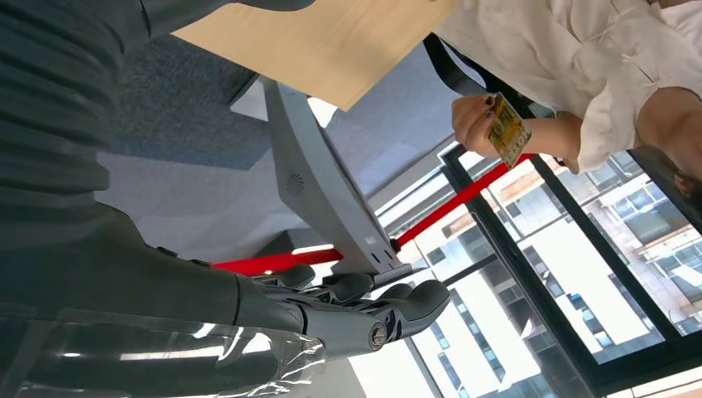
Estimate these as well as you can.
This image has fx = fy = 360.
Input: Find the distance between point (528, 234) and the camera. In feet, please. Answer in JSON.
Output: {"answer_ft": 11.7}
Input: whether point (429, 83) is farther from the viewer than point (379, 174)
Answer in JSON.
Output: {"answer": false}
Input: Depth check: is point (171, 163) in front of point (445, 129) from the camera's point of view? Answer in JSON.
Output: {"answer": true}
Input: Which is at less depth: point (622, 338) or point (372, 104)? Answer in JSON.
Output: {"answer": "point (372, 104)"}
